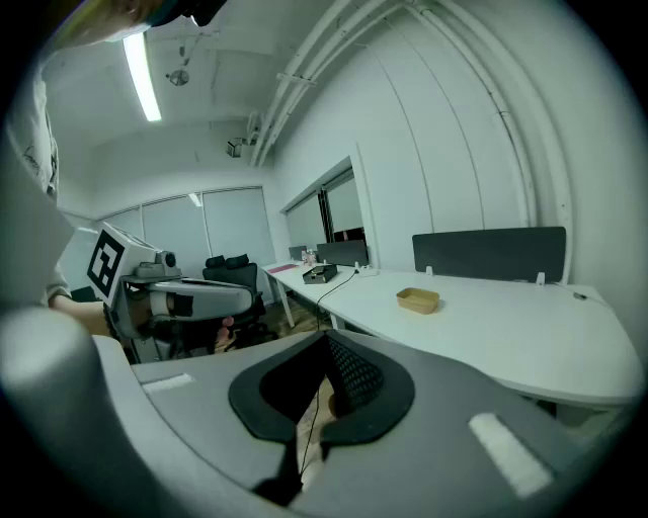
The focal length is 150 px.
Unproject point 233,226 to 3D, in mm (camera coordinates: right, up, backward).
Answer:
(-1649, 543, -2498)

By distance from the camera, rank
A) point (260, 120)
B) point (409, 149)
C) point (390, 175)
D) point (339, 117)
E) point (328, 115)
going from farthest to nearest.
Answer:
1. point (260, 120)
2. point (328, 115)
3. point (339, 117)
4. point (390, 175)
5. point (409, 149)

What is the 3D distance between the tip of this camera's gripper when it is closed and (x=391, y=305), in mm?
620

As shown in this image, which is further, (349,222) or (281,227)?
(281,227)

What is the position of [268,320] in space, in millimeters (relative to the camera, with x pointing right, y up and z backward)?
(-874, -1005, -2211)

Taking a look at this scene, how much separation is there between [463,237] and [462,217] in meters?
0.16

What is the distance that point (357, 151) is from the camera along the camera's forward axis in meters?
1.14

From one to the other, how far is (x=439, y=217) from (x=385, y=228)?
0.42 meters

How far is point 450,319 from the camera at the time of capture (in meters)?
0.42

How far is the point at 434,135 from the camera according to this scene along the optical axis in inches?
25.78

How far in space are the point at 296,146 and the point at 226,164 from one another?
152.9 cm

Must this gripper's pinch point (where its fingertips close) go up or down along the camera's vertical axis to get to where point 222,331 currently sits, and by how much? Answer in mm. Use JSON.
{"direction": "down", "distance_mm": 37}

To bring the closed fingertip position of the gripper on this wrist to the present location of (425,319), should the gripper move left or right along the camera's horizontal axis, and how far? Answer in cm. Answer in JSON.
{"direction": "right", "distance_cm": 36.8}

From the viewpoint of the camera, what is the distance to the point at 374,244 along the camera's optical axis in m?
1.23

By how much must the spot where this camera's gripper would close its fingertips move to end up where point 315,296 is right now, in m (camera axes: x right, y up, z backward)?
(-0.049, -0.191, -0.786)

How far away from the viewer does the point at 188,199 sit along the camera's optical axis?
2047 mm

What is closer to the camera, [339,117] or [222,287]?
[222,287]

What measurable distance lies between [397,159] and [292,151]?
72.01 inches

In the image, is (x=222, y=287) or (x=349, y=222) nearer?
(x=222, y=287)

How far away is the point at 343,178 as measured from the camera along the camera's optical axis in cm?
160.0

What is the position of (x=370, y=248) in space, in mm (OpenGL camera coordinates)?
(387, 66, -1270)

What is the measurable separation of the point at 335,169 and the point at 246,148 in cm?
238.3

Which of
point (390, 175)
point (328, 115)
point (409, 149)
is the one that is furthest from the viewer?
point (328, 115)

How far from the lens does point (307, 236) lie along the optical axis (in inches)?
97.08

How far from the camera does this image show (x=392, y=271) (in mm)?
1042

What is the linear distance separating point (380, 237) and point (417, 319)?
0.82 m

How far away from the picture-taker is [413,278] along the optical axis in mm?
833
